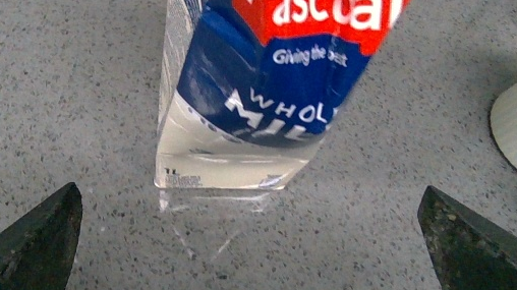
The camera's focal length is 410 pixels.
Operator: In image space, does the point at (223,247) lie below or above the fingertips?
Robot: below
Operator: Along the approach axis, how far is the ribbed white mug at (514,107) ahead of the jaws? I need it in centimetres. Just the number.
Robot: 14.5
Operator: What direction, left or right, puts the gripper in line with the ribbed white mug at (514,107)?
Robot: right
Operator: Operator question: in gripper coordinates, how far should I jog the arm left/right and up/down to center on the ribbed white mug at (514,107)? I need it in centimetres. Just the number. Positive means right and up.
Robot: 18.0, -4.9
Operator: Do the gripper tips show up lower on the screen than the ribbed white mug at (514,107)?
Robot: yes
